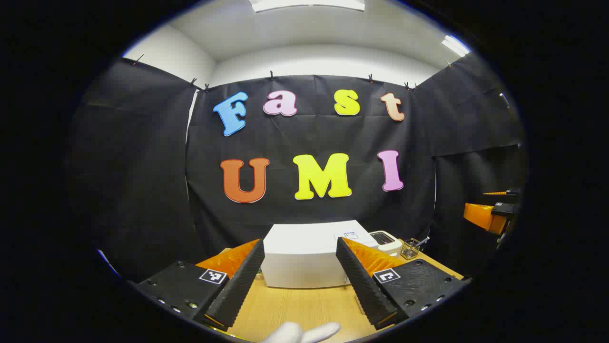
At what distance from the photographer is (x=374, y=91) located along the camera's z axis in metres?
0.889

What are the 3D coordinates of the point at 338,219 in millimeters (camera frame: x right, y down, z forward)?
(208, 296, 842)

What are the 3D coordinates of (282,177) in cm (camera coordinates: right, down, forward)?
(-11.9, 1.6, 84.4)

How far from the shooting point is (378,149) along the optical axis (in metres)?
0.866

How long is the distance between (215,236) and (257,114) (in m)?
0.911

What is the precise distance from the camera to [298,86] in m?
0.873

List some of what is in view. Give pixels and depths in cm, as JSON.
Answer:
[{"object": "white microwave oven", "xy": [304, 261], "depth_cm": 38.2}]

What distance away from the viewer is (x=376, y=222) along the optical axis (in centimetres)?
83.7

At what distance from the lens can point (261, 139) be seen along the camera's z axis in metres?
0.851

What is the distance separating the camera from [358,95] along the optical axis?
2.916 ft

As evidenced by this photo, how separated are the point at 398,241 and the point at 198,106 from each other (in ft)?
4.851

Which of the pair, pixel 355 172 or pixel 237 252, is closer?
pixel 237 252

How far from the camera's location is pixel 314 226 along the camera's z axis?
0.604m

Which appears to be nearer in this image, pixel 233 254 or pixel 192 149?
pixel 233 254

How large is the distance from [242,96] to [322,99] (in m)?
0.540

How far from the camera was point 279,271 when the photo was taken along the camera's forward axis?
38.8 cm

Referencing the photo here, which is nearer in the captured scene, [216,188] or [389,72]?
[216,188]

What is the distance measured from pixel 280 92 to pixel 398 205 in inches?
44.90
